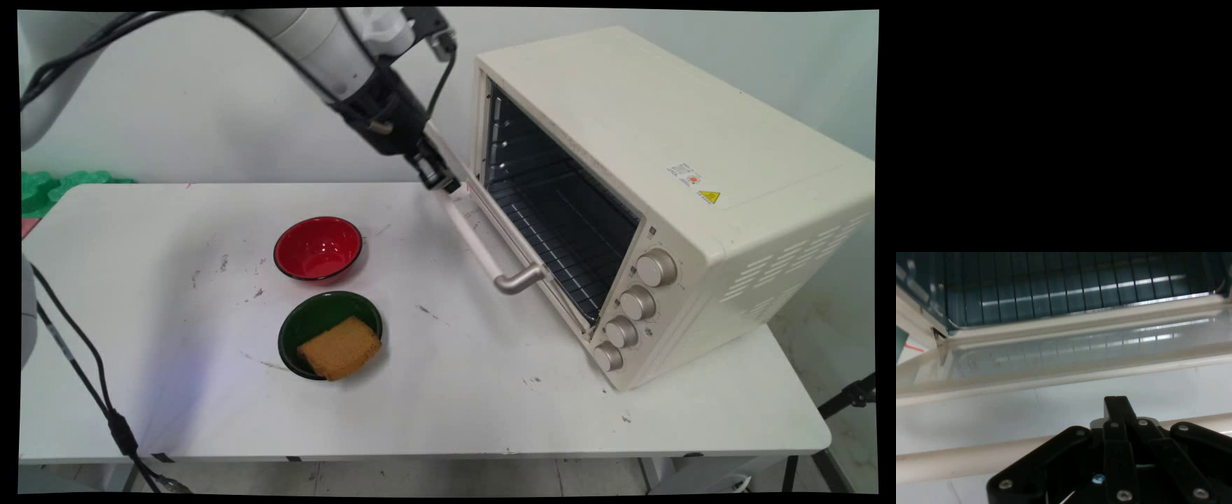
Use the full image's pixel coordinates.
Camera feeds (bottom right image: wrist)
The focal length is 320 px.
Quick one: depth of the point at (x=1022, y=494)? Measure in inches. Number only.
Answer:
4.0
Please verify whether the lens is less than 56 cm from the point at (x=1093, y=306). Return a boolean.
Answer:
true
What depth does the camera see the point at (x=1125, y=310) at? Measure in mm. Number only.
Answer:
438
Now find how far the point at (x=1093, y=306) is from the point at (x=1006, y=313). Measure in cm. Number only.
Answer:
12.5
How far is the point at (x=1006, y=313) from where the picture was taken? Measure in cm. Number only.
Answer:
45.6
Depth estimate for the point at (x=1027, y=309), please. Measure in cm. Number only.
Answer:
45.4
